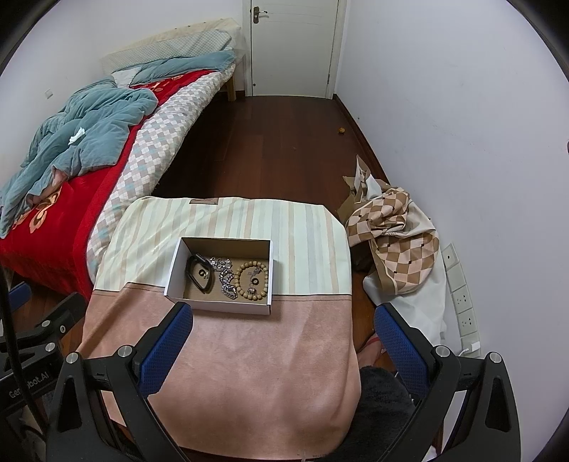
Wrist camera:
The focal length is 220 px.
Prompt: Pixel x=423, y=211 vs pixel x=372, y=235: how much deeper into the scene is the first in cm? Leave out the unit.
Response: 14.8

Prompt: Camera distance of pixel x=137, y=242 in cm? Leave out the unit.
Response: 44.5

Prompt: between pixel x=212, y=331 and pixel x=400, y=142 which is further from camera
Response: pixel x=400, y=142

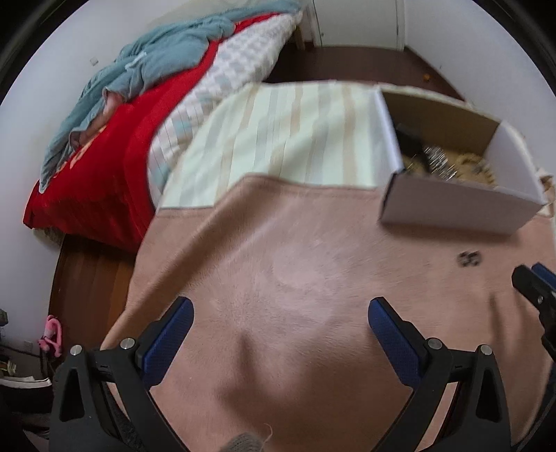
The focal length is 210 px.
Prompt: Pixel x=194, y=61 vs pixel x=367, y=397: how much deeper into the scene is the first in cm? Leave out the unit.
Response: 26.1

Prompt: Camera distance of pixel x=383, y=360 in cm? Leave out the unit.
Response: 13.0

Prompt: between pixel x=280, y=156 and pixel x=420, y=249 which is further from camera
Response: pixel x=280, y=156

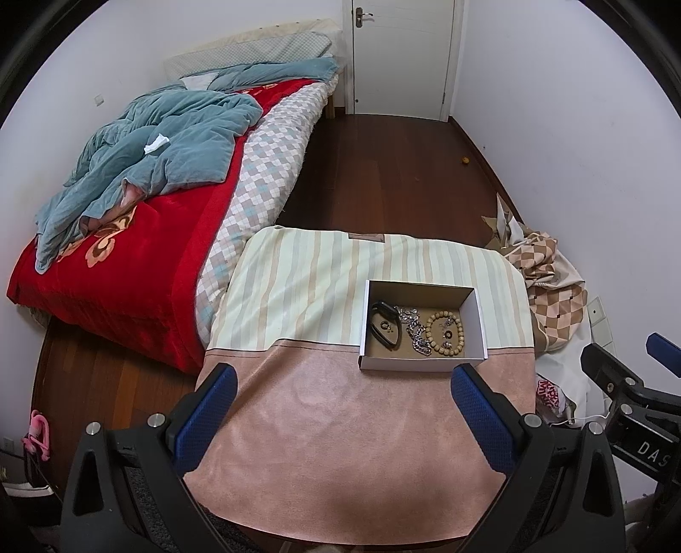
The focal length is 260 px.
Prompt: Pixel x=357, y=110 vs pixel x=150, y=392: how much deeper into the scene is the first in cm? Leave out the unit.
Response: 117.5

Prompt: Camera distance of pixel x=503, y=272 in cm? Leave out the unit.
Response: 46.4

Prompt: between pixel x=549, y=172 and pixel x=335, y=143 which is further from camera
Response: pixel x=335, y=143

